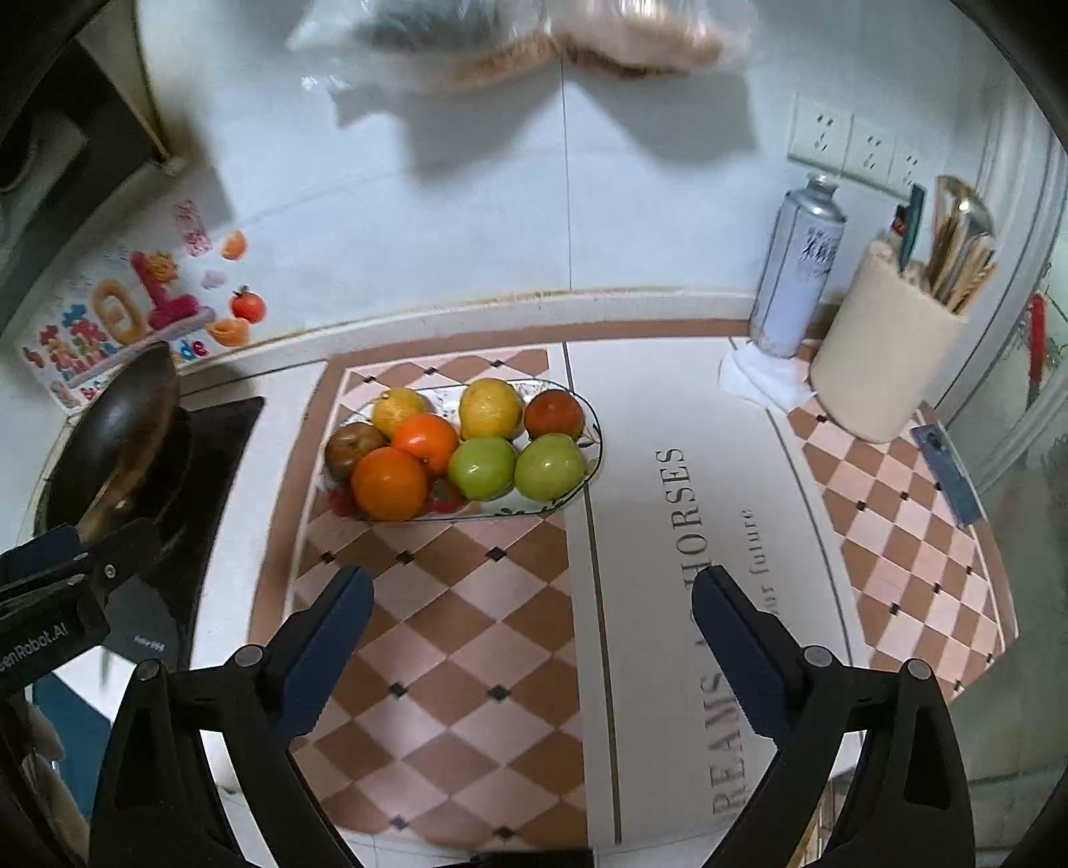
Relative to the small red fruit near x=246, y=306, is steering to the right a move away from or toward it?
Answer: Away from
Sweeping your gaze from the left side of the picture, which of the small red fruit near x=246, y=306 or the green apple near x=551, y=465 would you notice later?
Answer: The green apple
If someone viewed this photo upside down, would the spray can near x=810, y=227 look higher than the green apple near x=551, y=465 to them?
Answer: No
